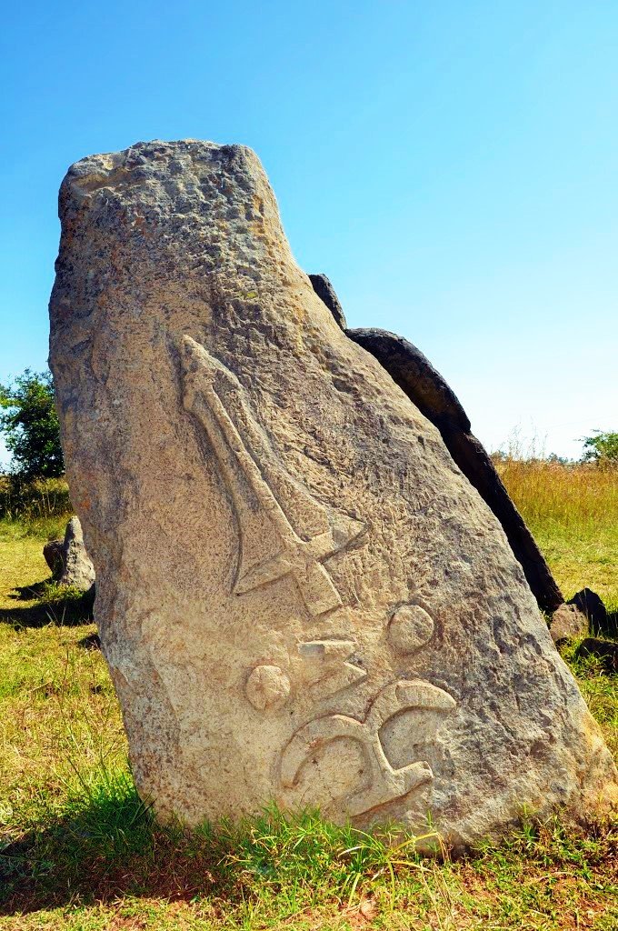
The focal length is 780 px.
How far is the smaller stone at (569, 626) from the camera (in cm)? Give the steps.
Endpoints: (565, 604), (565, 641)
Real span: about 22.3 cm
Apparent span = 641 - 604 = 37 px
Distance = focal length * real span / apparent span = 780 * 22.3 / 37 = 470.1 cm
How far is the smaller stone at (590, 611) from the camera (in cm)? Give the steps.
Endpoints: (576, 592), (606, 625)
Real span: about 27.4 cm
Apparent span = sqrt((606 - 576)^2 + (625 - 592)^2) = 45 px
Distance = focal length * real span / apparent span = 780 * 27.4 / 45 = 474.9 cm
